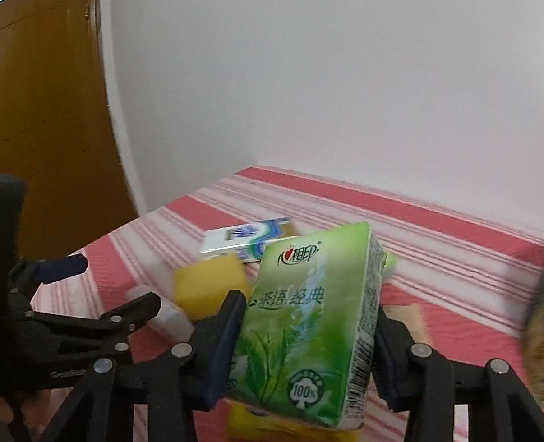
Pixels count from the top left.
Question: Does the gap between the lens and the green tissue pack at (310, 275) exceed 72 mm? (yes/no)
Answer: Yes.

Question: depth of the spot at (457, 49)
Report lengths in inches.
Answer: I'd say 10 in.

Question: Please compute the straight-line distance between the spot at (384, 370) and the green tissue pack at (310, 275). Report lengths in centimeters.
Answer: Roughly 4 cm.

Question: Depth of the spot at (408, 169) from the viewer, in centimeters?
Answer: Roughly 38 cm.

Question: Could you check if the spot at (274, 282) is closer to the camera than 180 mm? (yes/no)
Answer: Yes.

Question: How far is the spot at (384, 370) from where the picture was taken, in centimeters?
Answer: The depth is 7 cm.

